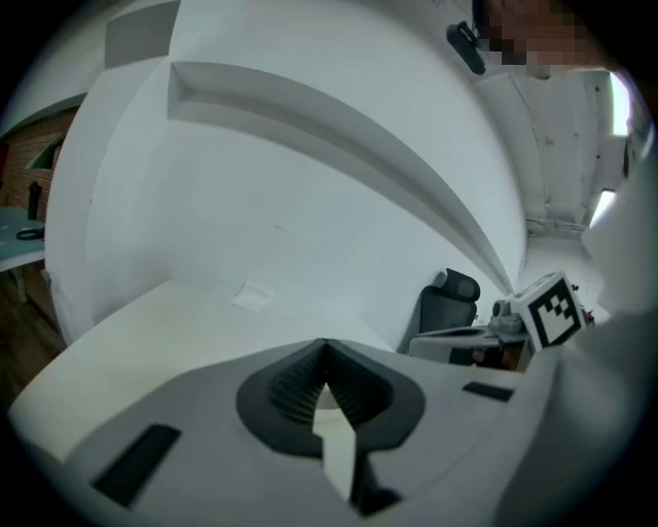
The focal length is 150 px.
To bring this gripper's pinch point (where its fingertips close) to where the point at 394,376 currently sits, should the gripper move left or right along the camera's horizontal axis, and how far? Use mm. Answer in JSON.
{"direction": "right", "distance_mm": 19}

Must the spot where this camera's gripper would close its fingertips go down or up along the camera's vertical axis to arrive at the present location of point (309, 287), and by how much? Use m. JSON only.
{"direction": "down", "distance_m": 0.040}

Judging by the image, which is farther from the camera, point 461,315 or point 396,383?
point 461,315

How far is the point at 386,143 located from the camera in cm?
47.3

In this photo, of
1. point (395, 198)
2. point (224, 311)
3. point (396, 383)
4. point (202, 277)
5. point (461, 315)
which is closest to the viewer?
point (396, 383)

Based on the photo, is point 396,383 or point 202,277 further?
point 202,277

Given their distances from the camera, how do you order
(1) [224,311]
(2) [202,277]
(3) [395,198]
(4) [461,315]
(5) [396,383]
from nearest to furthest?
(5) [396,383], (1) [224,311], (2) [202,277], (3) [395,198], (4) [461,315]

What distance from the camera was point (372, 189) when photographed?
0.597m

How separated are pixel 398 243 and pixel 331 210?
363 millimetres

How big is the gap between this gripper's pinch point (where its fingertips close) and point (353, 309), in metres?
0.599

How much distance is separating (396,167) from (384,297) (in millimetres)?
616

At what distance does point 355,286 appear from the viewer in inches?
25.87

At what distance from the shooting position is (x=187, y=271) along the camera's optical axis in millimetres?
422

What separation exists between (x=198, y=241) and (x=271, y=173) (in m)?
0.333

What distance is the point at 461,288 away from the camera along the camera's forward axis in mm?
809

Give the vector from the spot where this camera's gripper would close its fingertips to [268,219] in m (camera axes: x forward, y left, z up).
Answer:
(0.380, 0.209, 0.200)

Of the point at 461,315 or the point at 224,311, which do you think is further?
the point at 461,315

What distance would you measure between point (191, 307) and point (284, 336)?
274 millimetres

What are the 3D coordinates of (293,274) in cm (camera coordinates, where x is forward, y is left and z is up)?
(55.6, 12.9, -3.9)

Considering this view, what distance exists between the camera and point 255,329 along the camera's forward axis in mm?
376

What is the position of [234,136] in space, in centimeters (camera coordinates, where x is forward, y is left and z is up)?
(38.6, 31.6, 42.9)

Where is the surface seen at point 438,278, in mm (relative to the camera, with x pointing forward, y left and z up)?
(871, -703, -96)

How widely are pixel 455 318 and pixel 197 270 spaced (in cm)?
136.6

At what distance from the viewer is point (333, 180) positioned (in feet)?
1.757

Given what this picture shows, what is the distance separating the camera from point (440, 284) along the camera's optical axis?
84.8 centimetres

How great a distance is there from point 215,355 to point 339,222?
0.547 m

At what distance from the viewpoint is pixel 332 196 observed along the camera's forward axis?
54.7 centimetres
